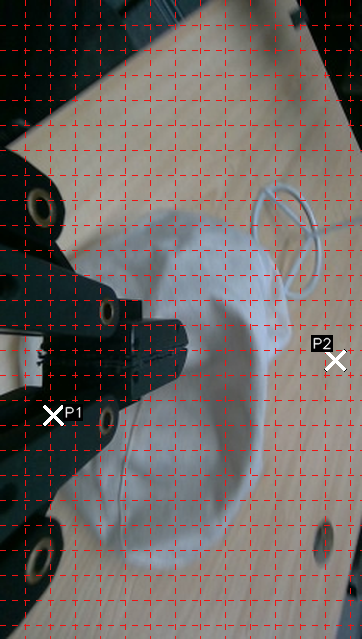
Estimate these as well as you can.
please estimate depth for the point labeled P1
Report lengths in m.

The distance from the camera to the point labeled P1 is 0.062 m.

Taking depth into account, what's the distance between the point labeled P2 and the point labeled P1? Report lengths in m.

From the point labeled P2 to the point labeled P1 it is 0.449 m.

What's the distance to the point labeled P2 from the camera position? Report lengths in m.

The point labeled P2 is at a depth of 0.443 m.

